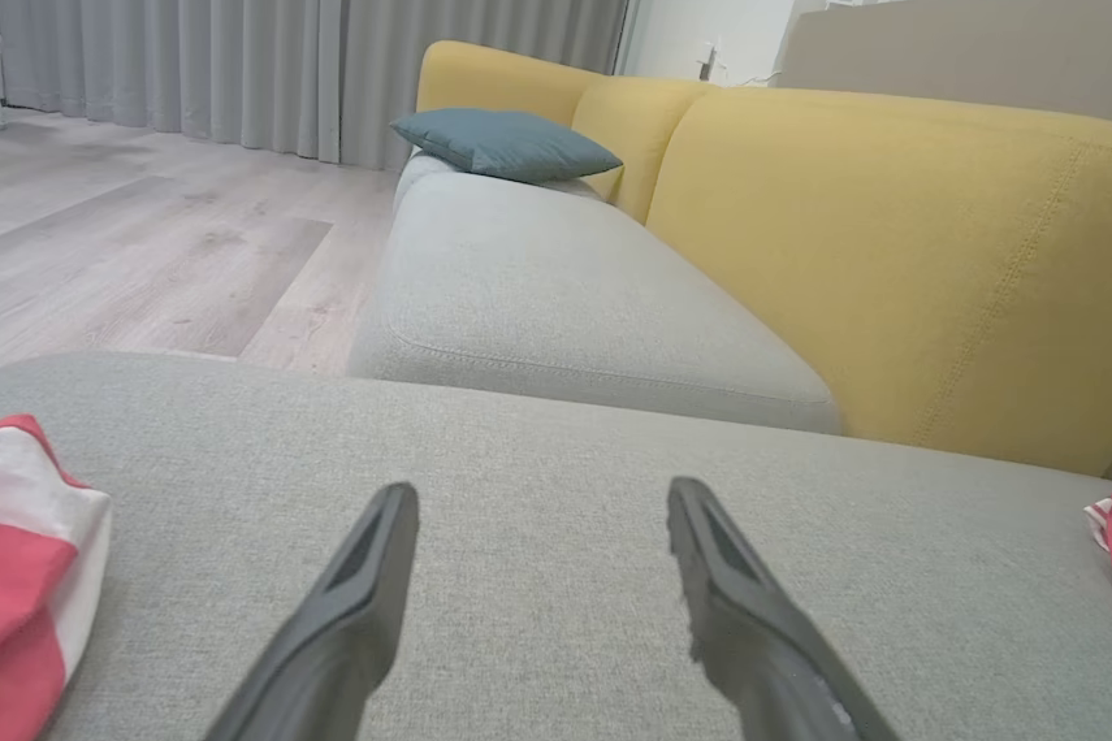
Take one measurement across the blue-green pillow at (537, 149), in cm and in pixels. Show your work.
Actual size ≈ 64.7 cm
Edges: (393, 122), (619, 165)
Size in pixels = √((619 - 393)² + (165 - 122)²) = 230 px
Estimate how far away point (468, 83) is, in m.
2.601
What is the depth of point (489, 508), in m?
0.329
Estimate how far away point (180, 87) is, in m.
3.150
